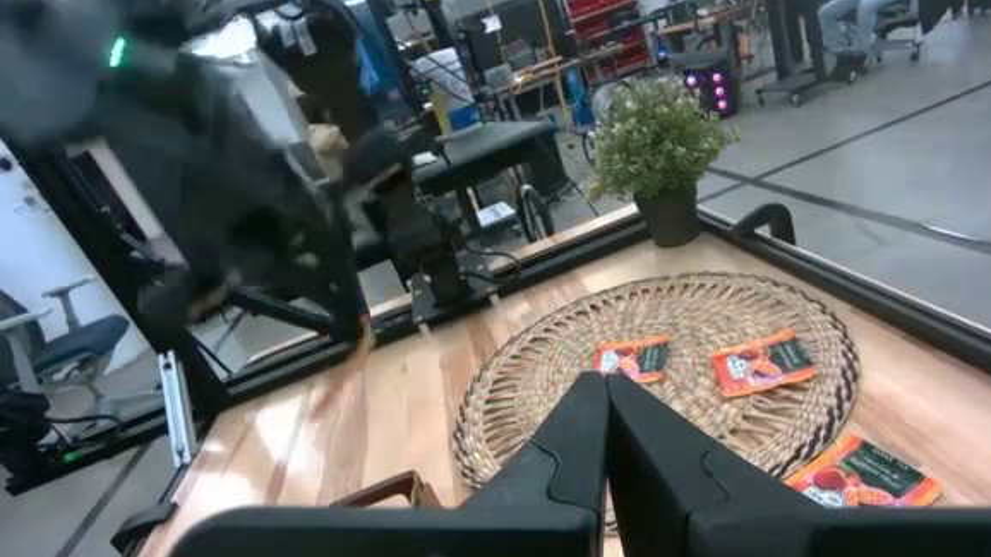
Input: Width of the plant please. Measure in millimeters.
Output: Close to 169 mm.
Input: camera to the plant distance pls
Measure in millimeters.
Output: It's about 672 mm away.
